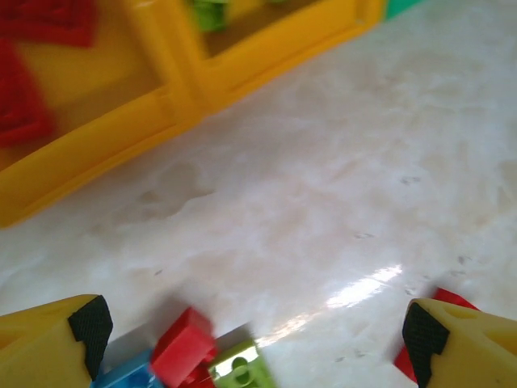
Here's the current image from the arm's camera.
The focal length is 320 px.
### If the red lego @ (65, 22) and the green brick @ (239, 367) were packed in a box in reverse order from how the photo shows them, which side would the green brick @ (239, 367) be on, right or left?
A: right
B: left
B

### Would choosing the green brick @ (239, 367) be an error if the request was for whichever of the green brick @ (239, 367) and the red lego @ (65, 22) is further right in the image?
A: yes
B: no
B

